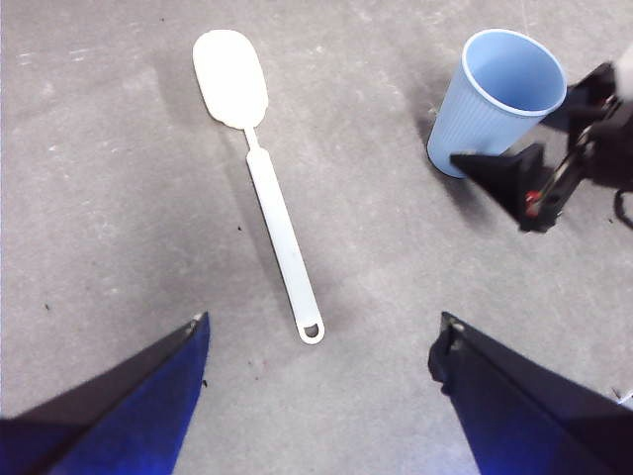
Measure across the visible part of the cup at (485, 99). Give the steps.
True size ~ 7.4 cm
Edges: (458, 67), (517, 138)
Size in the image = sqrt((517 - 458)**2 + (138 - 67)**2) = 92 px
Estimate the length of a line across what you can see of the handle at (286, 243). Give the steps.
True size ~ 1.9 cm
Edges: (274, 248), (296, 241)
Size in the image = sqrt((296 - 274)**2 + (248 - 241)**2) = 23 px
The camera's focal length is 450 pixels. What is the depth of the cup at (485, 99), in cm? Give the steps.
Depth = focal length * true size / size in the image = 450 * 7.4 / 92 = 36.2 cm
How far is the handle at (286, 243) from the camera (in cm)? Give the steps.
Depth = focal length * true size / size in the image = 450 * 1.9 / 23 = 37.2 cm
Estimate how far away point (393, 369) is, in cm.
34.1
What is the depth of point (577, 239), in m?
0.42
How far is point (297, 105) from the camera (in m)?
0.43
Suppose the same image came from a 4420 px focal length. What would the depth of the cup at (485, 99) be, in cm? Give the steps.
Depth = focal length * true size / size in the image = 4420 * 7.4 / 92 = 355.5 cm
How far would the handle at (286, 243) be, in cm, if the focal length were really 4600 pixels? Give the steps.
Depth = focal length * true size / size in the image = 4600 * 1.9 / 23 = 380.0 cm
